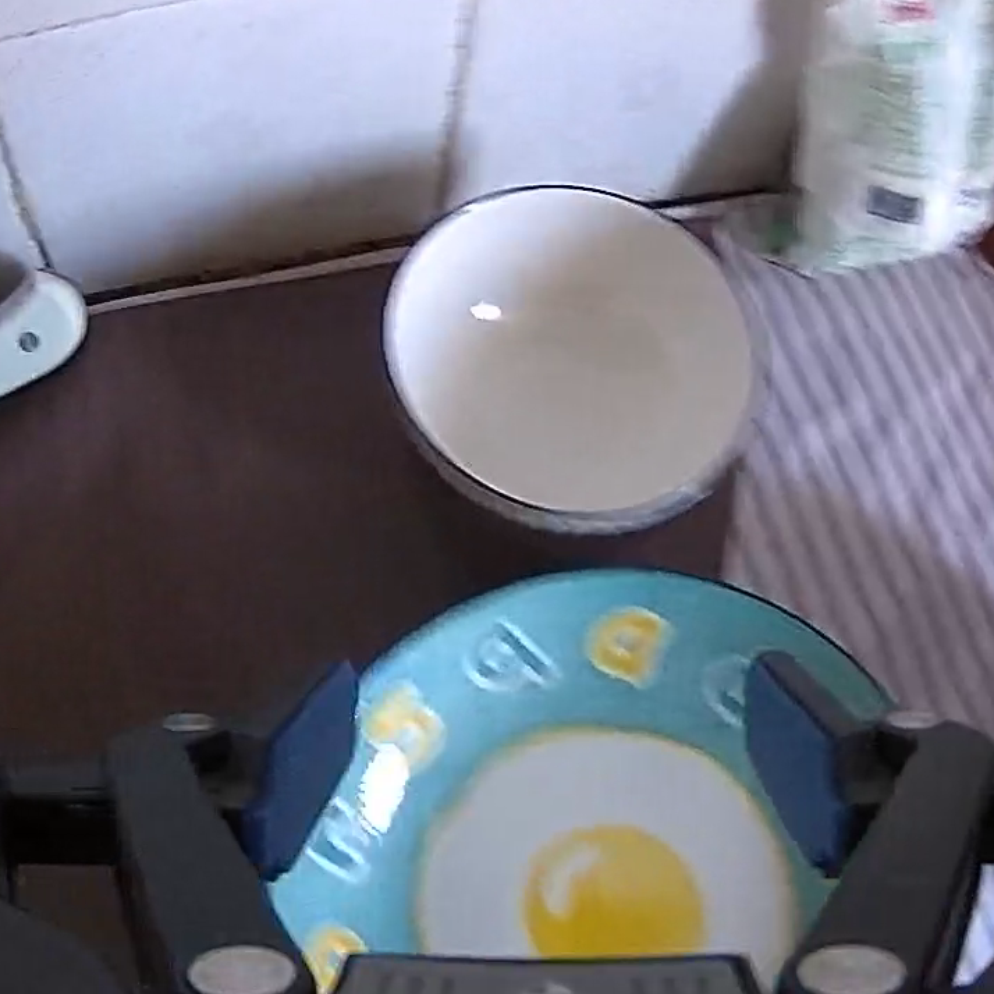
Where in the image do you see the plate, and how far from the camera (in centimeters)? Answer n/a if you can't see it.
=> (599, 824), 30.7 cm
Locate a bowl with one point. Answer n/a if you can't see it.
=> (568, 357)
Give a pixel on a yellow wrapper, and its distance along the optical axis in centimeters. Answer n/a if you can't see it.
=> n/a
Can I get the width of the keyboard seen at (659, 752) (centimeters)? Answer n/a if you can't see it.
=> n/a
